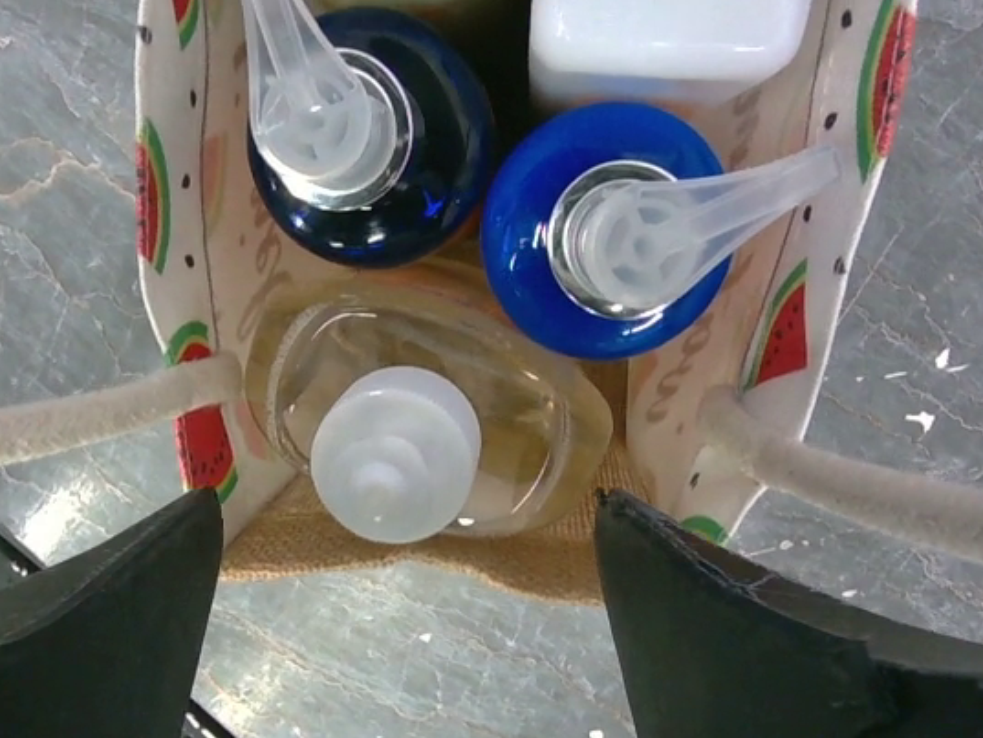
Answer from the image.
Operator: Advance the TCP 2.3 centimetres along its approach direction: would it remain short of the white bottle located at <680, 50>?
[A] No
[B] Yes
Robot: B
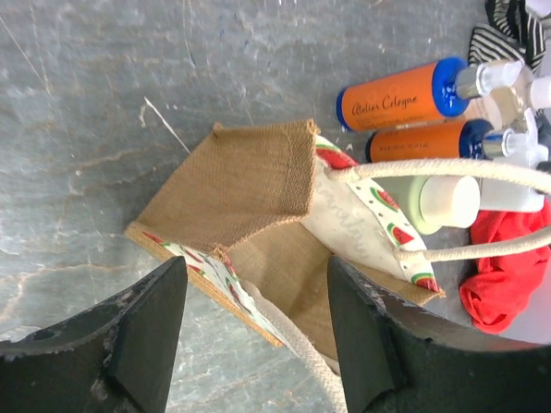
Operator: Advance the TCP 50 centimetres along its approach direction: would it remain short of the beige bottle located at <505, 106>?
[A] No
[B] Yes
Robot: A
